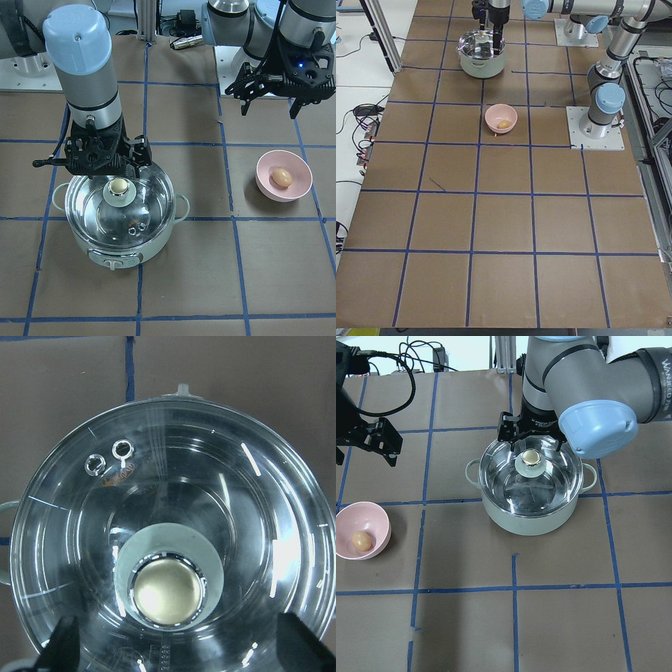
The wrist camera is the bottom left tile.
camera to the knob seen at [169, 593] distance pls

17.8 cm

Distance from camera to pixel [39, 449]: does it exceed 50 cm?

no

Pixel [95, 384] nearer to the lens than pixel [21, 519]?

no

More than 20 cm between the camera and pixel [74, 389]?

yes

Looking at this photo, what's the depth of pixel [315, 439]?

36.5 cm

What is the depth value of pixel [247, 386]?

36.3 cm

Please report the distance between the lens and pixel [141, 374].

36.5 cm

